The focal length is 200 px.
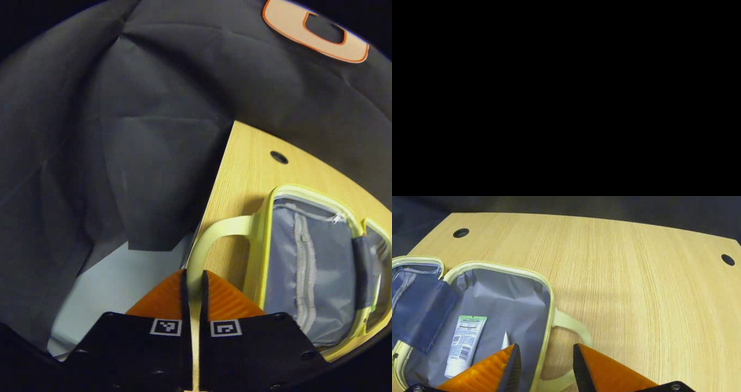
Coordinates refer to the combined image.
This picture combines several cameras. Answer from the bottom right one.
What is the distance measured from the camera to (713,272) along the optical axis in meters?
0.448

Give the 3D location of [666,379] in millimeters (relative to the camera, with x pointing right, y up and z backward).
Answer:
(174, -165, -284)

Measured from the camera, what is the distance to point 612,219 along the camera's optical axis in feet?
1.882

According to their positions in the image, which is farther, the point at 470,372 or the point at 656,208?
the point at 656,208

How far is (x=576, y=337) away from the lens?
33.0 cm

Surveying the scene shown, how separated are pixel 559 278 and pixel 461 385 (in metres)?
0.345

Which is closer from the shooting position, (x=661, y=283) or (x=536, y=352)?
(x=536, y=352)

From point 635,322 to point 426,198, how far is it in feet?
2.552

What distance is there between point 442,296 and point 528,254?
0.775 ft

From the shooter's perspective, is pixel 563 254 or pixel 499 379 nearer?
pixel 499 379

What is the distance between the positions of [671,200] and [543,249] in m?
0.401

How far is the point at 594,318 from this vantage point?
0.360m

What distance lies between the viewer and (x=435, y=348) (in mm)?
258

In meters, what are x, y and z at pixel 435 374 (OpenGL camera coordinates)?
(-0.192, -0.145, -0.238)

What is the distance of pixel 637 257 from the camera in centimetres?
47.0

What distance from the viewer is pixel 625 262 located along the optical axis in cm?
45.5

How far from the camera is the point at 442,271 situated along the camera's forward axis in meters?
0.311
